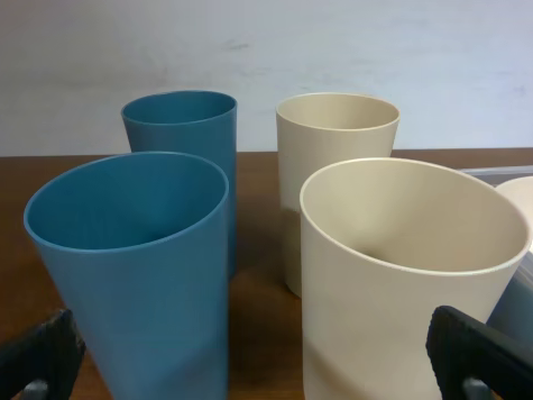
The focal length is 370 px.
Query: How far apart sideways are the gripper tips and the blue cup at (126, 219), and in what direction? Roughly is fine.
Result: 75mm left
Query: How far is the blue cup at (126, 219) beyond where the jaws currently end, along the gripper axis? Roughly is fine.
Result: 111mm
